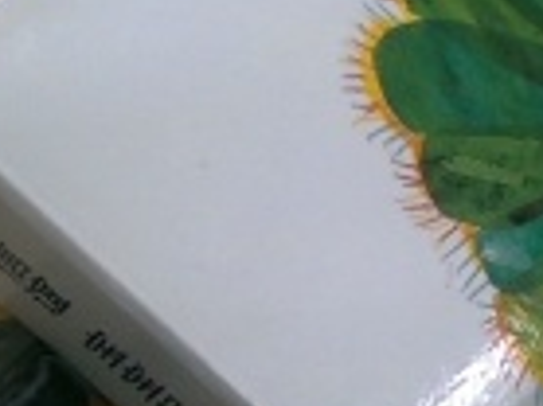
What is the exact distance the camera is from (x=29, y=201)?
0.235 ft

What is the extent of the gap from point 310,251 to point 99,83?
0.96 inches

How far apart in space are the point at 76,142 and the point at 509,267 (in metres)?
0.05

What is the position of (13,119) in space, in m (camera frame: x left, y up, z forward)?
(0.021, 0.007, 0.073)

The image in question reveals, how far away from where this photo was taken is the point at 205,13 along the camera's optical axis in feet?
0.28

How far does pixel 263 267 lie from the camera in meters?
0.08

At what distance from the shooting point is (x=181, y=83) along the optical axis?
0.08m

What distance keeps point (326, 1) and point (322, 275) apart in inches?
1.16

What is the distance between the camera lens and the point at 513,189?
0.10 meters

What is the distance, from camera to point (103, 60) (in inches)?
3.11

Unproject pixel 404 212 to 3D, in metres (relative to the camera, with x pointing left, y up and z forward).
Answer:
(-0.014, -0.001, 0.087)

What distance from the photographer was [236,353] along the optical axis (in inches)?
2.93

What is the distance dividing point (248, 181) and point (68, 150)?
0.054 feet

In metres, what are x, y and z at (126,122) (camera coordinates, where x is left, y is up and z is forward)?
(0.013, 0.007, 0.078)

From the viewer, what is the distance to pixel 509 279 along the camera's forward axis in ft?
0.30

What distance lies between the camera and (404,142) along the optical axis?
0.295ft

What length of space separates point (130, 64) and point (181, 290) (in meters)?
0.02
